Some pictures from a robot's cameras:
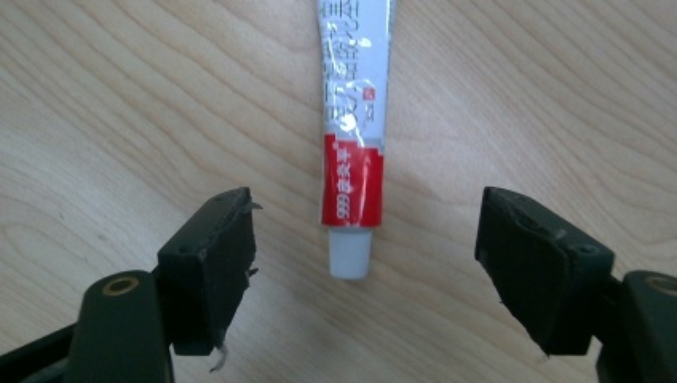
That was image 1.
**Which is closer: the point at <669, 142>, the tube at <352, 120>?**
Going with the tube at <352, 120>.

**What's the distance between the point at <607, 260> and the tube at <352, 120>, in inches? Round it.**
The distance is about 3 inches.

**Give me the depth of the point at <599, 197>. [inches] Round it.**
The point at <599, 197> sits about 5 inches away.

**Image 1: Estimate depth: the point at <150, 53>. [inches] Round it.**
Around 5 inches.

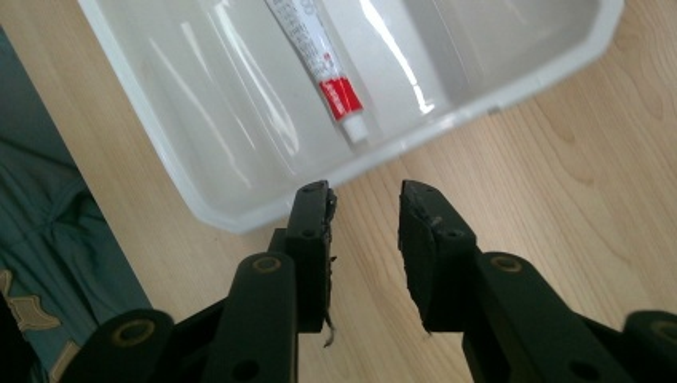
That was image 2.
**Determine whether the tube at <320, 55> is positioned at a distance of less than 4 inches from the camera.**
No.

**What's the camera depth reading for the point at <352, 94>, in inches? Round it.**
Estimated at 10 inches.

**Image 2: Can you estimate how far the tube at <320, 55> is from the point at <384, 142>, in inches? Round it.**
About 3 inches apart.

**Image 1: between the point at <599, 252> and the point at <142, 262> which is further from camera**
The point at <142, 262> is the farther one.

